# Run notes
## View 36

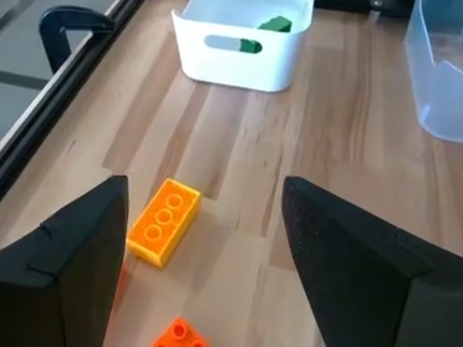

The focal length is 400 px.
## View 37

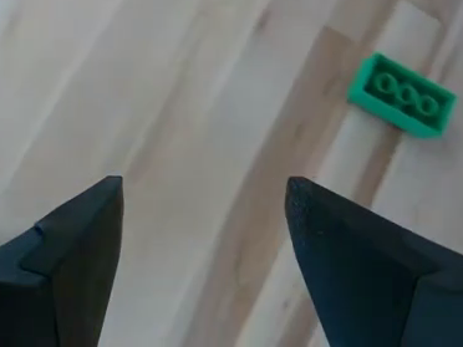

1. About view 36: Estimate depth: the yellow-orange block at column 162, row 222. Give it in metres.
0.316
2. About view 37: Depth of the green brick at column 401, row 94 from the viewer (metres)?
0.275
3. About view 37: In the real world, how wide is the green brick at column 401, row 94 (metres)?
0.036
